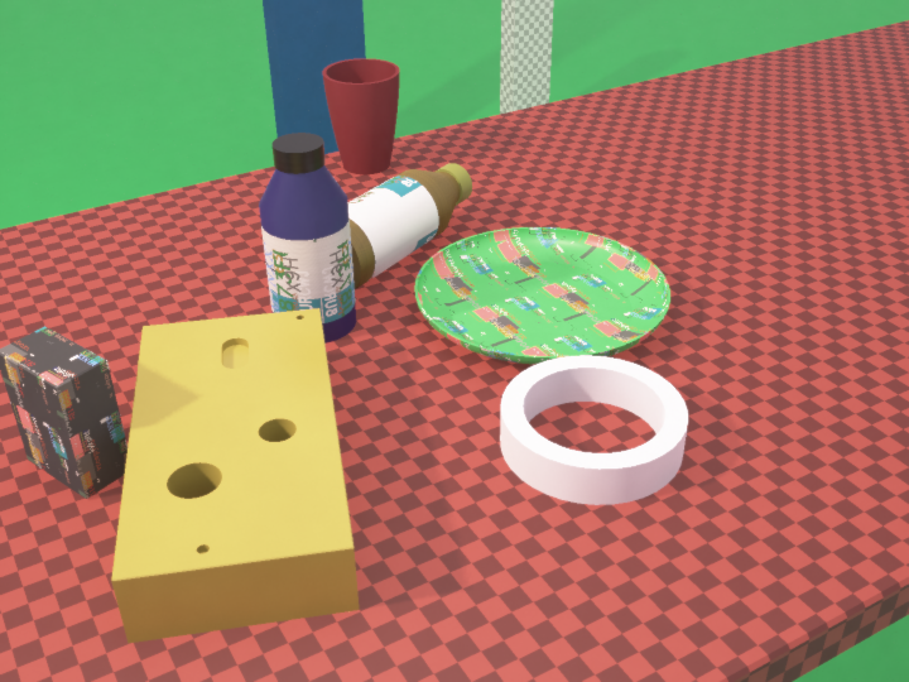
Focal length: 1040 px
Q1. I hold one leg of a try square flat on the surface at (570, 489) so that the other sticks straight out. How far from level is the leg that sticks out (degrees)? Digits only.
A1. 0

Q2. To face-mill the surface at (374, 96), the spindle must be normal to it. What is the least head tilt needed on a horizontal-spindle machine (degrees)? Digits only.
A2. 4

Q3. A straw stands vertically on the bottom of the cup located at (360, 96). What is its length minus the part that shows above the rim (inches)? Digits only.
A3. 3.0

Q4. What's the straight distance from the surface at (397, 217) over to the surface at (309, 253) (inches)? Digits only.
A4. 4.1

